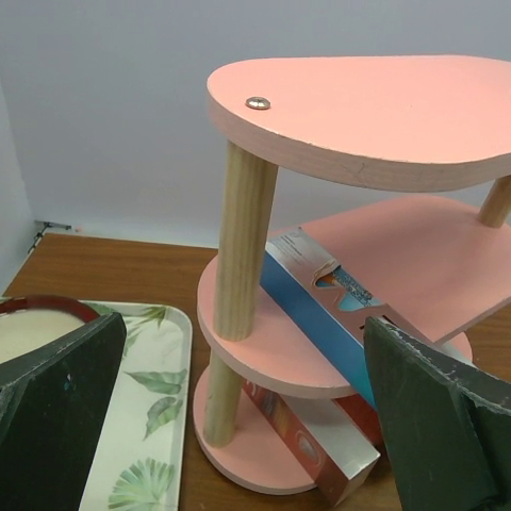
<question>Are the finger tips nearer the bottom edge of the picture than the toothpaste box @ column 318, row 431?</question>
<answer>no</answer>
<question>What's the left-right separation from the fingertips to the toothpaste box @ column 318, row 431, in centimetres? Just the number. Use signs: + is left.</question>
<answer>-5.7</answer>
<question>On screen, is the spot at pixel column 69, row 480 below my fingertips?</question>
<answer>yes</answer>
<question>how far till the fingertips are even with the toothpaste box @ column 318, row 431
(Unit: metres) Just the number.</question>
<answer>0.052</answer>
